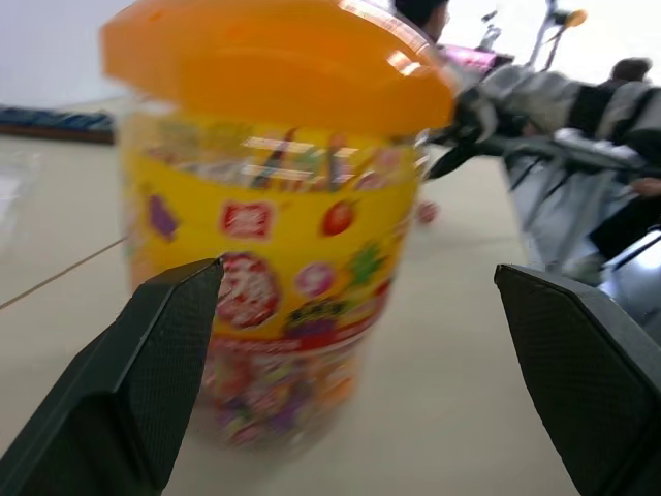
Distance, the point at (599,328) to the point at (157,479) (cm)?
7.5 cm
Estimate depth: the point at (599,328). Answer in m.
0.065 m
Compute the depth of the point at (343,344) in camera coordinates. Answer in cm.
17.5 cm
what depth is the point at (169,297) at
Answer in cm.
7.0 cm
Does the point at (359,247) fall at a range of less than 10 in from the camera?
Yes
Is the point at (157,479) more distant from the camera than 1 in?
Yes
